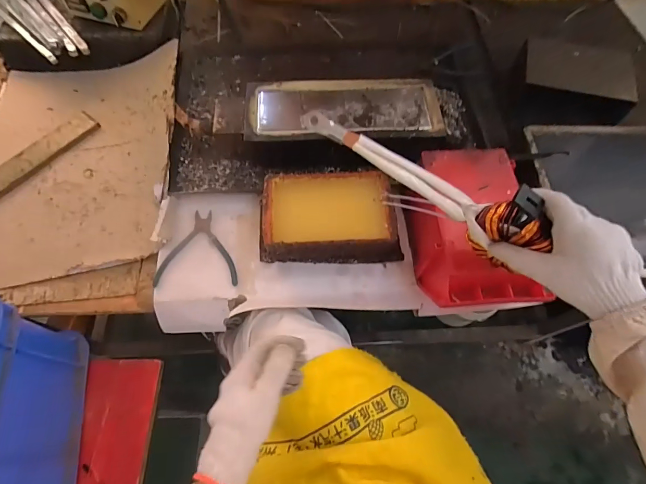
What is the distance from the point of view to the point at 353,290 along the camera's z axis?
567mm

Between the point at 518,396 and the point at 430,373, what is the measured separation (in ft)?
1.098

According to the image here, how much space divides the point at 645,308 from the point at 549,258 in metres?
0.082

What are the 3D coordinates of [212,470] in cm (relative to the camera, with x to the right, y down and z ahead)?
(-9.8, 20.3, 31.6)

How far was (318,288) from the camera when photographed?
0.572m

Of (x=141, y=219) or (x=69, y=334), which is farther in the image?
(x=141, y=219)

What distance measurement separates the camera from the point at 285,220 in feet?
1.968

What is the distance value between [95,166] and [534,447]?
1.534m

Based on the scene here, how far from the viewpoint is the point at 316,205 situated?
0.600m

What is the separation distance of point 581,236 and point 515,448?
1.208 m

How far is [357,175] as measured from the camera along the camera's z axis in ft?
1.939

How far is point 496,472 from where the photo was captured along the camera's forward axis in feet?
3.850

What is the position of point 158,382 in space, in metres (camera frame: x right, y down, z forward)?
(-0.263, 0.224, 0.568)

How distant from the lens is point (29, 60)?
2.588 feet

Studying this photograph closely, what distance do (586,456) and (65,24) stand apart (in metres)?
1.914

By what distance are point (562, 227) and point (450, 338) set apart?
95.7 cm

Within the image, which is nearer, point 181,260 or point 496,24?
point 181,260

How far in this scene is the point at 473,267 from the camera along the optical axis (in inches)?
18.38

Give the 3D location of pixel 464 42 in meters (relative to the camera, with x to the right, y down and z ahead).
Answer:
(0.346, -0.489, 0.873)

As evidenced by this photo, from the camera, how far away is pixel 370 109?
2.086ft

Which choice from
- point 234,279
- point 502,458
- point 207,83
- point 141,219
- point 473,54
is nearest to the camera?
point 234,279

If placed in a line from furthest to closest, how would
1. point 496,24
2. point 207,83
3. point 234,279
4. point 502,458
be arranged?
point 502,458, point 496,24, point 207,83, point 234,279

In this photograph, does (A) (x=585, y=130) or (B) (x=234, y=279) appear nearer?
(B) (x=234, y=279)
